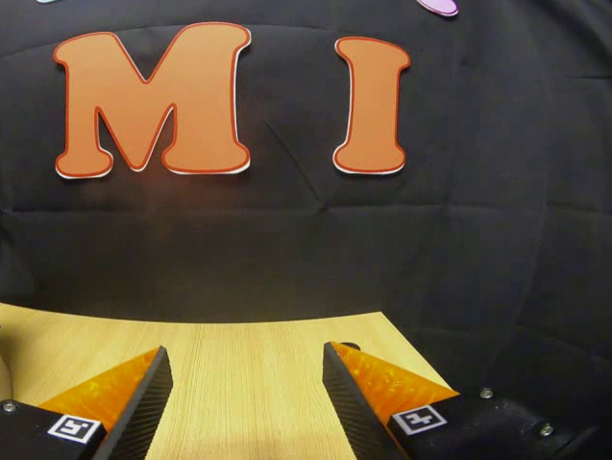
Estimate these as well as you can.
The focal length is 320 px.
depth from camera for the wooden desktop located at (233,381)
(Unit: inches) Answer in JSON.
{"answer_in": 18.4}
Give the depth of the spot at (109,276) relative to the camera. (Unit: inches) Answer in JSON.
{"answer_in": 20.6}
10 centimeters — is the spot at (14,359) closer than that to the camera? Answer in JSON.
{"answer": false}
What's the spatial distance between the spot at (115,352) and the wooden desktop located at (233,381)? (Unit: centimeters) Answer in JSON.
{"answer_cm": 24.2}
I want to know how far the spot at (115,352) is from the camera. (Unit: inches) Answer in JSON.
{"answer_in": 18.4}
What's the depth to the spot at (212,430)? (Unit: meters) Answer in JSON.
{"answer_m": 0.347}
